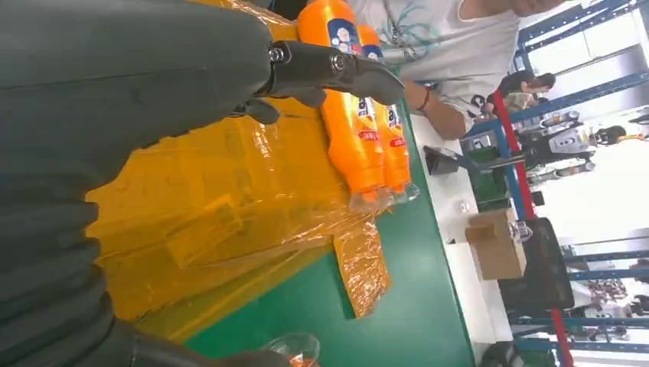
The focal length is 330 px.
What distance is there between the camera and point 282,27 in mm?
457

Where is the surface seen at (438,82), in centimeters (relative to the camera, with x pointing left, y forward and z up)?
(-32.8, 97.9, 31.0)

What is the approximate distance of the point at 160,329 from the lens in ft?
0.752

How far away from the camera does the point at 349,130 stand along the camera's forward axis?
435 mm

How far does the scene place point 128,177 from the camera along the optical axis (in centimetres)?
23.5

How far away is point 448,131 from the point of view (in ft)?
3.301

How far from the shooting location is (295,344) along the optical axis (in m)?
0.316

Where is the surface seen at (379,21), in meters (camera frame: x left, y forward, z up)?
(-0.139, 0.895, 0.451)

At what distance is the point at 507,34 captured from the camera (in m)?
0.854

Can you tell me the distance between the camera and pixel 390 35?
908 millimetres

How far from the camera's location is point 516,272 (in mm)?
1003
